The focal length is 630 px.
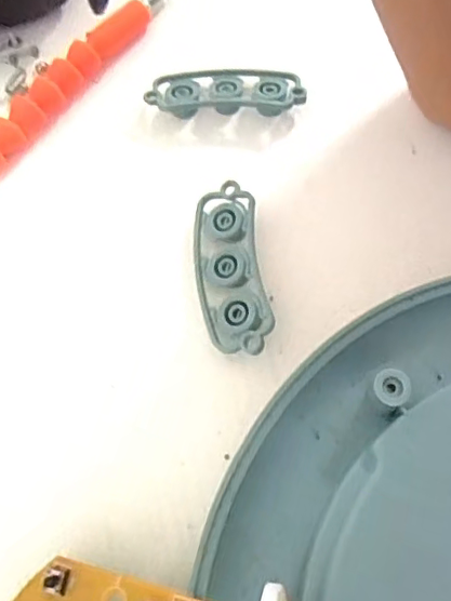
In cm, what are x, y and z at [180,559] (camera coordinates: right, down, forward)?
(-1.4, 8.4, 22.2)

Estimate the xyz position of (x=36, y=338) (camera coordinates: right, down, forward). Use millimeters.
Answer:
(-78, 14, 272)

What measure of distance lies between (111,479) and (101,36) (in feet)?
0.64

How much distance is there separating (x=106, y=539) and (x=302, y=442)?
2.96 inches

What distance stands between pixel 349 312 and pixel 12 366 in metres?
0.14

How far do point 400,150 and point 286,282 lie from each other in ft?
0.27

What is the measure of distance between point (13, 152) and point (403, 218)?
0.568 feet

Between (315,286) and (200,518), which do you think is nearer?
(200,518)

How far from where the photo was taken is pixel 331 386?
0.23 meters

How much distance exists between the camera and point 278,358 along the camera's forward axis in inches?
9.67

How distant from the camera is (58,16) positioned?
30.6 centimetres

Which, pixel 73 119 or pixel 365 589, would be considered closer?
pixel 365 589

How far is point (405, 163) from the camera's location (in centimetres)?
27.0

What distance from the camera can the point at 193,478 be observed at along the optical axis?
9.27 inches

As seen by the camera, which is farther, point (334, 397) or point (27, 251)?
point (27, 251)

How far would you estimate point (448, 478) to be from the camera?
8.14 inches

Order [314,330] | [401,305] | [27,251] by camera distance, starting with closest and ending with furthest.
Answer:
1. [401,305]
2. [314,330]
3. [27,251]

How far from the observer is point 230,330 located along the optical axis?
0.792 feet

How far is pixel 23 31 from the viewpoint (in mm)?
305

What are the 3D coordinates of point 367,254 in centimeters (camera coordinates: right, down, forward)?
(5.9, -2.0, 25.9)

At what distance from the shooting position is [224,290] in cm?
24.8

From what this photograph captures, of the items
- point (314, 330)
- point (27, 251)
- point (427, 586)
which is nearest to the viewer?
point (427, 586)

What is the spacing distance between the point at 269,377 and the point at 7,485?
4.14 inches
